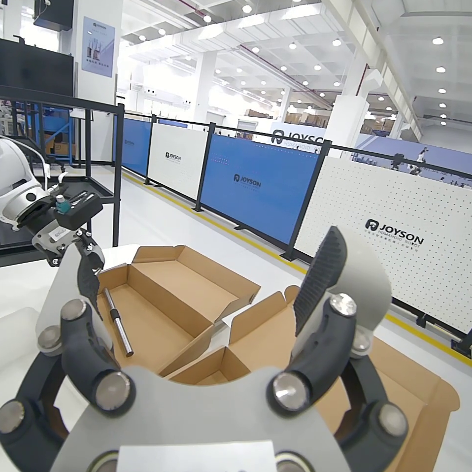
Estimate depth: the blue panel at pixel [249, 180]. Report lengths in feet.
7.7
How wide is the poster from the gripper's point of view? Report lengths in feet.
1.1
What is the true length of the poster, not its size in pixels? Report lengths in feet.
1.8
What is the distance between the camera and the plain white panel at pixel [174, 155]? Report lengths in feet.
10.2
